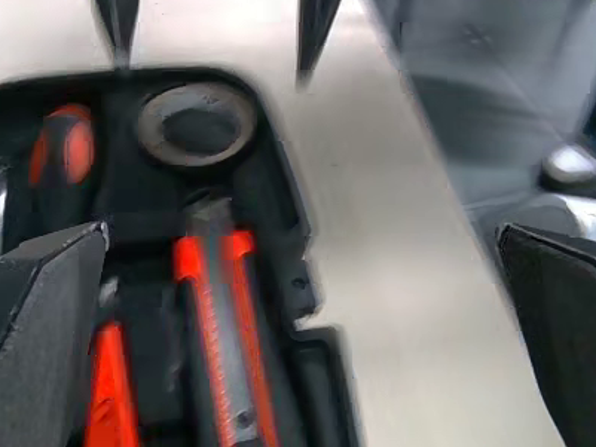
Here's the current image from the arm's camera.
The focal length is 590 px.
Ranking the surface at (101, 106) and the orange-and-black utility knife at (237, 376) by depth, the farther comes out as the surface at (101, 106).
The surface at (302, 401) appears at a camera distance of 19.6 centimeters.
From the viewpoint of this photo, the surface at (210, 86) is 27.0 centimeters away.
Measured in 3D, the distance from the surface at (402, 82) to the orange-and-black utility knife at (237, 376) is 19.5 centimeters.
The estimated depth of the surface at (177, 275) from the camera is 22.0 centimeters.
The z-distance from the camera to the surface at (110, 334) is 19.9 centimeters.
